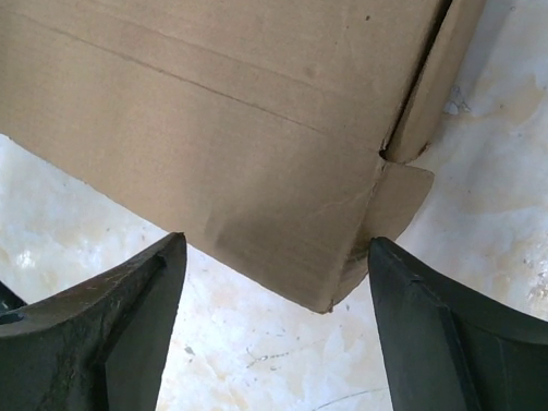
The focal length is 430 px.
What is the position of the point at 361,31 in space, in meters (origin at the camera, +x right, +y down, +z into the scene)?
(0.026, -0.051, 0.123)

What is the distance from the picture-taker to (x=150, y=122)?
0.527ft

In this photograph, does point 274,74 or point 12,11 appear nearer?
point 274,74

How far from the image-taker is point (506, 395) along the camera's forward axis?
6.0 centimetres

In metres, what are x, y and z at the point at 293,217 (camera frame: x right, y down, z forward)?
(0.007, 0.004, 0.141)

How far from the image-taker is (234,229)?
152mm

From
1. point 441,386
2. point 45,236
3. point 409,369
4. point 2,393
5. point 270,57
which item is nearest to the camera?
point 2,393

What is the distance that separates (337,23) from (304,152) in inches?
1.58

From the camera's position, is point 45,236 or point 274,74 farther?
point 45,236

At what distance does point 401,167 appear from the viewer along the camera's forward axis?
0.452ft

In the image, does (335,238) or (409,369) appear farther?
(335,238)

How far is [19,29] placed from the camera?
184 mm

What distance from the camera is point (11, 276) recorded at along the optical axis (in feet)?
1.155

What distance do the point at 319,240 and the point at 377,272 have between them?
0.021 meters

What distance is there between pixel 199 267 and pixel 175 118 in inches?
4.96

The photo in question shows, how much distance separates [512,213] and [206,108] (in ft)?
0.437

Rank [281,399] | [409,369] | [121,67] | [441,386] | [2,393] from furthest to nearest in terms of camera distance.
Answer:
[281,399]
[121,67]
[409,369]
[441,386]
[2,393]

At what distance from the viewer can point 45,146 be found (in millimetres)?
189

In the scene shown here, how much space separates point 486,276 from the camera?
18.8cm

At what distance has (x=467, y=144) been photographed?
18.0 centimetres

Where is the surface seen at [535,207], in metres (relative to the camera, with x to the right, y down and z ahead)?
(0.108, 0.001, 0.173)

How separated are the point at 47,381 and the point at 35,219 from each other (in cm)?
29.9

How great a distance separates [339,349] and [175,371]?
121mm
